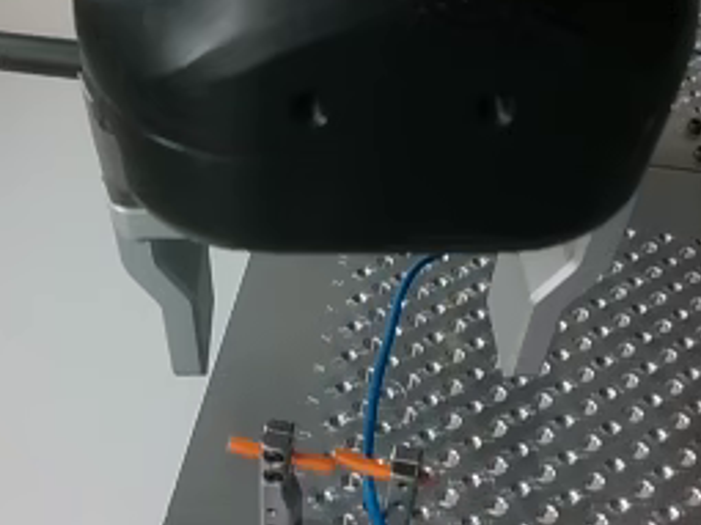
**At what distance from the camera does point (526, 386) appear? Roughly is fine.**
0.39 m.

**Estimate, in the real 3D scene, the distance from point (432, 336) to the clip at (355, 463). Roughly is fine.**
0.25 m.

**Please verify whether the lens is less than 0.22 m from point (350, 300). (Y/N)**
N.

**From point (15, 108), how far is point (92, 399)? Roughly is fine.**
0.82 m.

**Quick one: depth of point (92, 399)? Roughly is fine.**
1.24 m.

